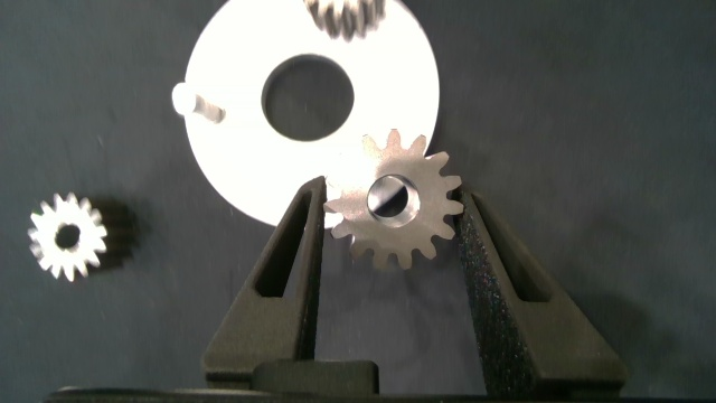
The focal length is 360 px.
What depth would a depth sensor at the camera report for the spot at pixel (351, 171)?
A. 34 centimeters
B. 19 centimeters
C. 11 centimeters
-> C.
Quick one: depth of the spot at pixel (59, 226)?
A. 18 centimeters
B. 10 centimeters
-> A.
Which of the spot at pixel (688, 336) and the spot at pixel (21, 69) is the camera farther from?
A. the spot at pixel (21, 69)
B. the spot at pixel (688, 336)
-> A.
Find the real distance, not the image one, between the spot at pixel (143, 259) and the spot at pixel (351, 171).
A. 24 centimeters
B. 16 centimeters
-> B.
